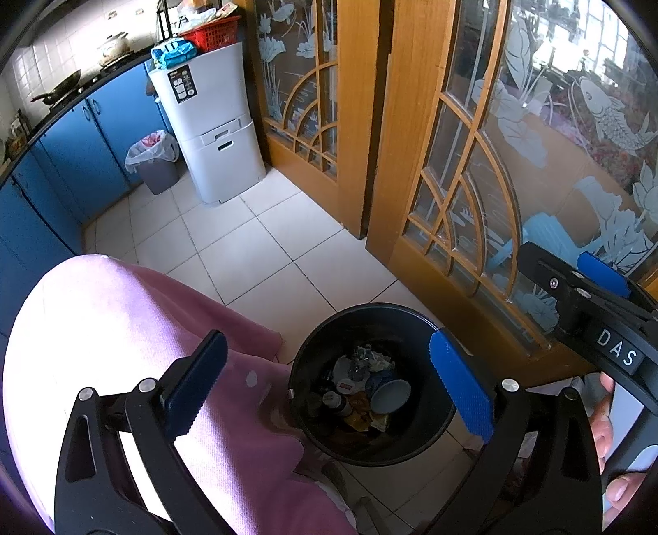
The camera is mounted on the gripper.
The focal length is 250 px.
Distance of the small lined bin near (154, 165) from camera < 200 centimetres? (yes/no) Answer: yes
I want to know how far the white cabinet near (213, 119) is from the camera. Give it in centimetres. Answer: I'd say 77.8 centimetres.
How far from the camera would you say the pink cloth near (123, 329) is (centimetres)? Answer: It's 16.9 centimetres away.
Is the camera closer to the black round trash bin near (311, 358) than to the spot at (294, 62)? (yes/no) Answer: yes
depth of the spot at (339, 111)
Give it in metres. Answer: The depth is 0.591 metres.
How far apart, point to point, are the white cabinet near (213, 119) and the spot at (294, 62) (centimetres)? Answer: Roughly 38.5 centimetres.
